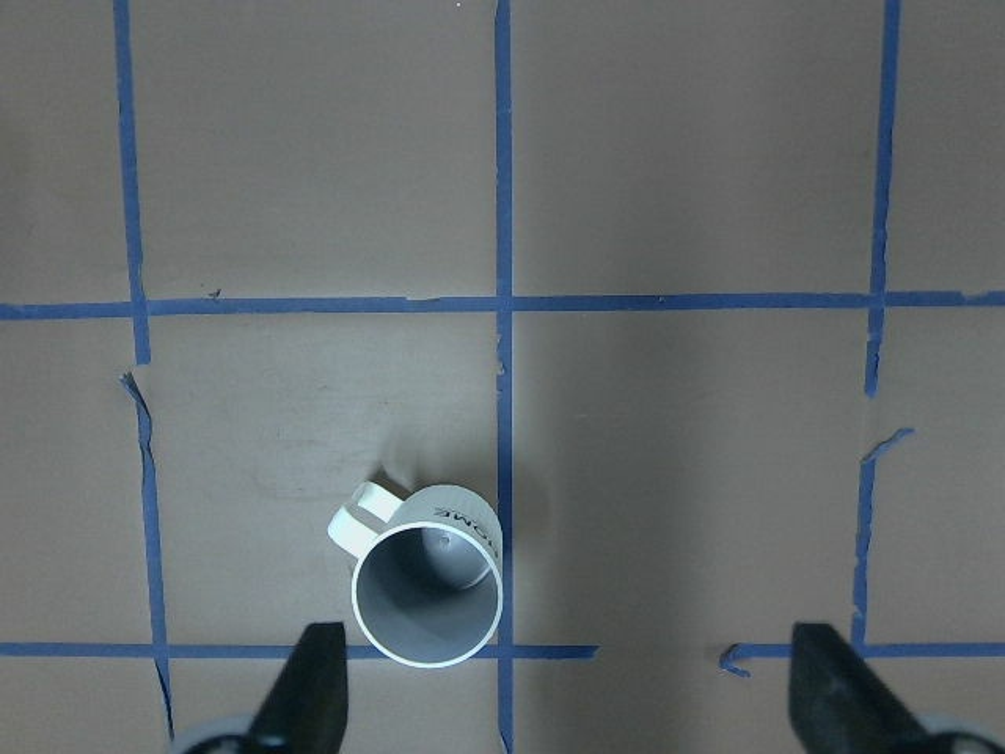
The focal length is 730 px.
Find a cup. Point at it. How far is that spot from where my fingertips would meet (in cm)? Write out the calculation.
Where the fingertips would meet: at (562, 640), depth ≈ 16.0 cm
Cup: at (427, 572), depth ≈ 49.3 cm
Ahead = object depth - fingertip depth = 49.3 - 16.0 = 33.3 cm
Right of the fingertips ≈ -6.7 cm
Down from the fingertips ≈ 7.5 cm
Total distance = √(ahead² + right² + down²) = √(33.3² + (-6.7)² + 7.5²) = 34.8 cm
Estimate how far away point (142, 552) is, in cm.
49.7
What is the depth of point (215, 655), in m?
0.505
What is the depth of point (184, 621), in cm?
50.2
